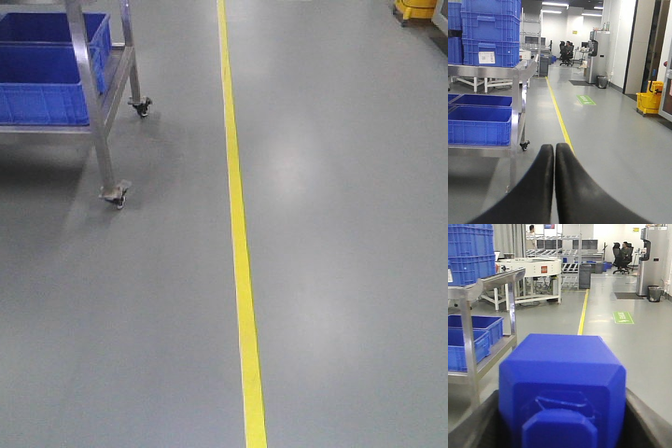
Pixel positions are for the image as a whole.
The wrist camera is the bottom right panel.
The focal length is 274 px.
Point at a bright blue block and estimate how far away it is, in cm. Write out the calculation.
Location: (563, 375)
Edge pixels: (498, 407), (625, 409)
Span in the image = √((625 - 498)² + (409 - 407)²) = 127 px
Actual span ≈ 4.5 cm
Depth = focal length · actual span / span in the image = 274 · 4.5 / 127 = 9.7 cm
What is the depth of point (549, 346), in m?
0.12
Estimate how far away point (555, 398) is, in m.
0.09
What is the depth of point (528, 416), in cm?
9.2
